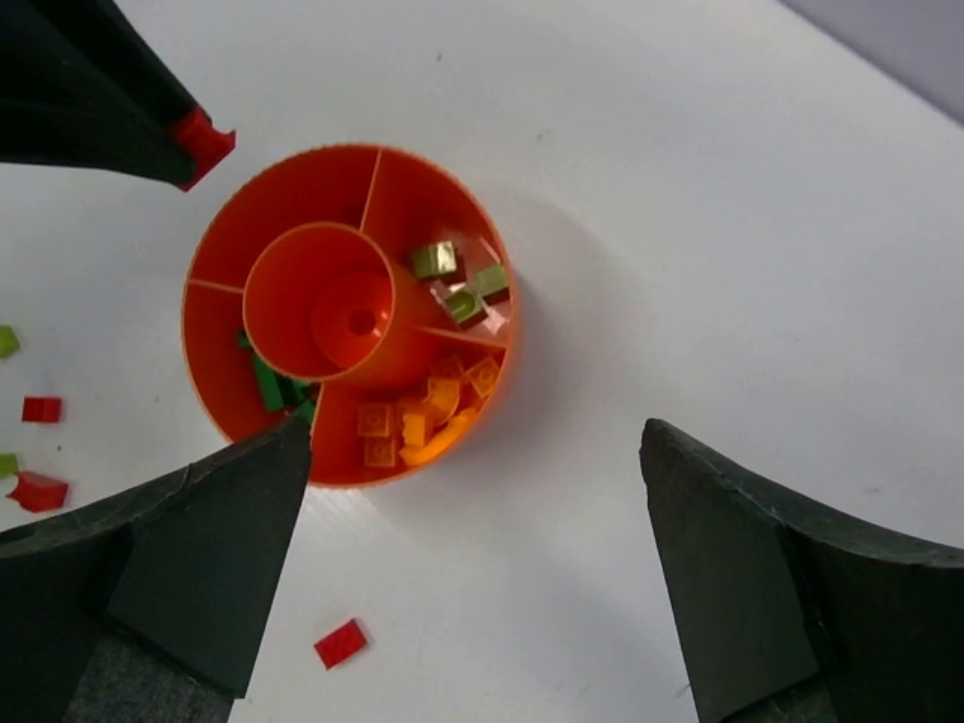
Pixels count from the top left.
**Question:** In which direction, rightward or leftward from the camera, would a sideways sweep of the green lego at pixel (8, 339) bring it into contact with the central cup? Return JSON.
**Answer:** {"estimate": "rightward"}

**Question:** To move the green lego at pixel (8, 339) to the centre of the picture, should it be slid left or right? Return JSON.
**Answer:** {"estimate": "right"}

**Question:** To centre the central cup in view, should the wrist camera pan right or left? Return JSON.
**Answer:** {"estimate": "left"}

